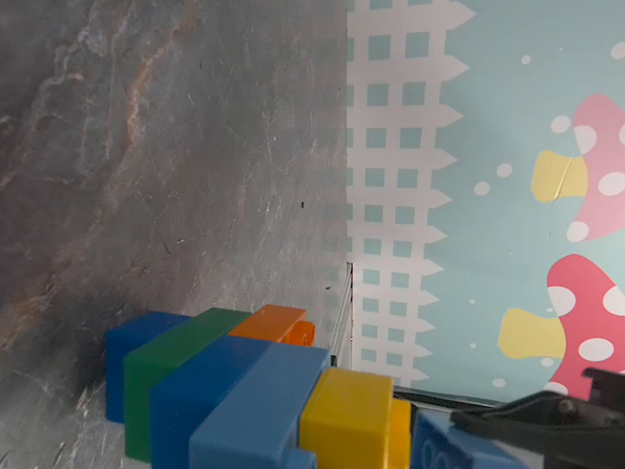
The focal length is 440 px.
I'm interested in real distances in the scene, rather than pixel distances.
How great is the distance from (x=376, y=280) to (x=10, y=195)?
75.3cm

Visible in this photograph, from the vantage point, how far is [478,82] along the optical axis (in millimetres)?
651

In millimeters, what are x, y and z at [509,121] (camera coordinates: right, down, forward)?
(261, -142, 666)

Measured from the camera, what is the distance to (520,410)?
228 mm

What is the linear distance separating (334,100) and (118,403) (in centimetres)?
48.3

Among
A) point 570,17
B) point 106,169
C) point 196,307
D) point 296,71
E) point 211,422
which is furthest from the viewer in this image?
point 570,17

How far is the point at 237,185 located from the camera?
0.257m

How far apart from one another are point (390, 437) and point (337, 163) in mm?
522

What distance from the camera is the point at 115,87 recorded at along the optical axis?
5.67 inches

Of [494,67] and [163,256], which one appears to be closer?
[163,256]

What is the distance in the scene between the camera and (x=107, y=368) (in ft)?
0.467

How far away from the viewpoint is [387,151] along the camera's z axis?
0.718 m

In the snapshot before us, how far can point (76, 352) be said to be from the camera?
0.128 meters

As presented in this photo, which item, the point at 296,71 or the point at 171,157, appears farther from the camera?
the point at 296,71

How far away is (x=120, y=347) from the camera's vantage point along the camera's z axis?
14.2 cm

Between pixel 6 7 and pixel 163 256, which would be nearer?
pixel 6 7

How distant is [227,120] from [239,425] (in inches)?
7.17

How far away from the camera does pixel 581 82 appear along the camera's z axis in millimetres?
629

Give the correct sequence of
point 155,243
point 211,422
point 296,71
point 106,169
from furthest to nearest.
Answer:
point 296,71, point 155,243, point 106,169, point 211,422

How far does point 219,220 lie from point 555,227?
24.68 inches

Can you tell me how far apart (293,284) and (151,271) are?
0.801 feet

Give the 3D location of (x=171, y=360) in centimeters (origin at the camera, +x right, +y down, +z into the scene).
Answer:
(-4.3, 3.6, 12.5)

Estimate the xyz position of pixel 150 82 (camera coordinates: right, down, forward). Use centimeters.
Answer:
(-6.2, -5.4, 16.4)
